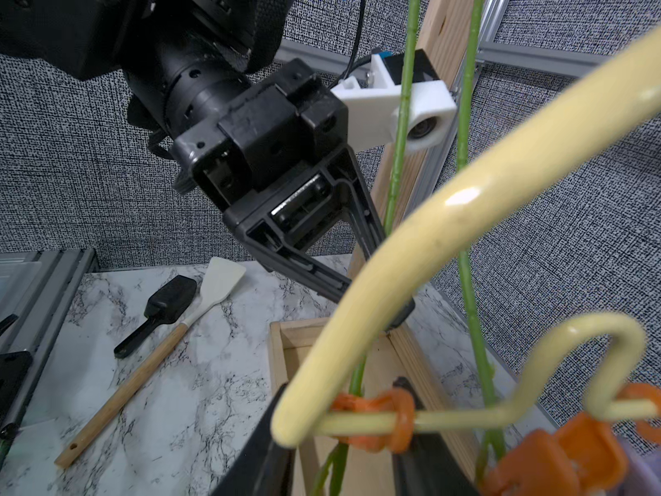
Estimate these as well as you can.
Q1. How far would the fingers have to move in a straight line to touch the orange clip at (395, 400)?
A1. about 1.3 inches

